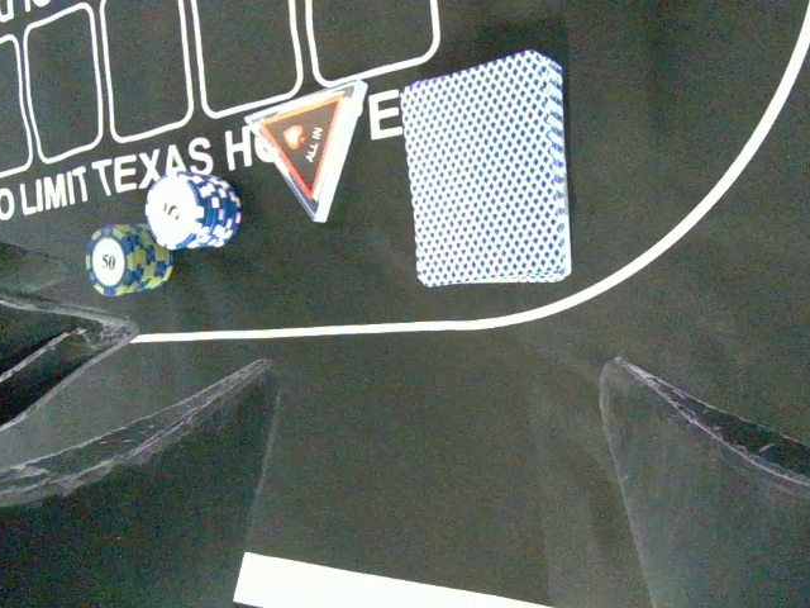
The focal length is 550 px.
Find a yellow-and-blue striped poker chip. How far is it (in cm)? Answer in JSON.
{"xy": [128, 262], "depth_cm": 30.4}
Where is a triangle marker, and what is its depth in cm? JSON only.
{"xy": [303, 132], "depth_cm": 27.5}
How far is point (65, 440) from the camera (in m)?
0.388
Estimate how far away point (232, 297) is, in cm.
31.3
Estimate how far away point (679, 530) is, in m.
0.099
